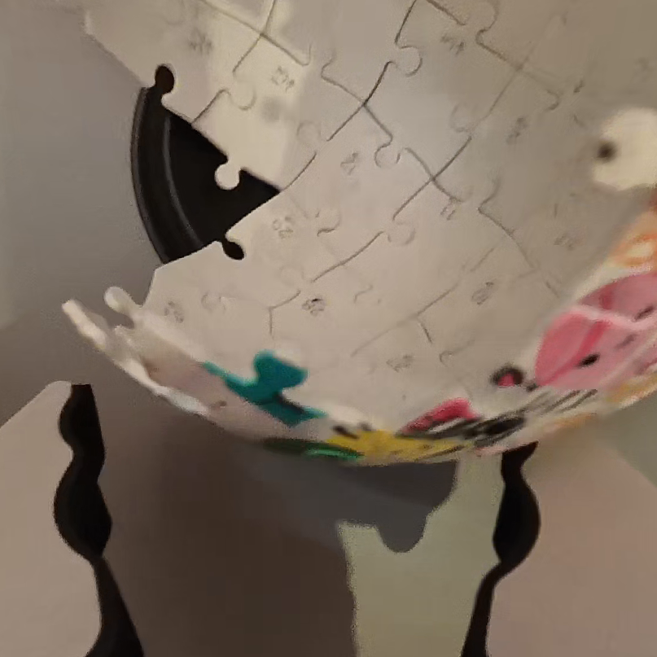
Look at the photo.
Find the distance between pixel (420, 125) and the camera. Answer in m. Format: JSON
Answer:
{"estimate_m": 0.133}
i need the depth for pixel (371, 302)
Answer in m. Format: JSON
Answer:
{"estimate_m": 0.101}
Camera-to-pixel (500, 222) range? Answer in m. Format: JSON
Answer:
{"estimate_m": 0.101}
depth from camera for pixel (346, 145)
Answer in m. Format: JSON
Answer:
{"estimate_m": 0.144}
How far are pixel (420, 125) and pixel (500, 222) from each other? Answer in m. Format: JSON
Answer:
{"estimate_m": 0.040}
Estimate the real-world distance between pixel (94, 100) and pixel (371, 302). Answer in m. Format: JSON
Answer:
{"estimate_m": 0.108}
